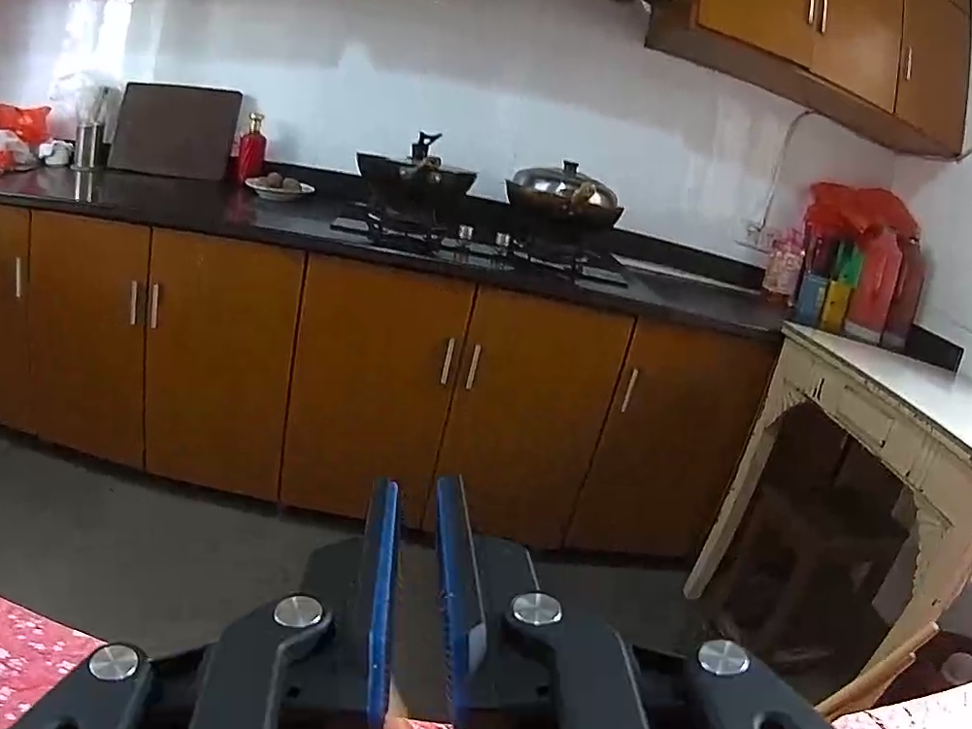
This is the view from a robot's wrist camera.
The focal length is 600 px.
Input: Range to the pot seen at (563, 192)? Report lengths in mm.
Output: 1418 mm.
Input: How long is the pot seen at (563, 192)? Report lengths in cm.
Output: 28.3 cm.
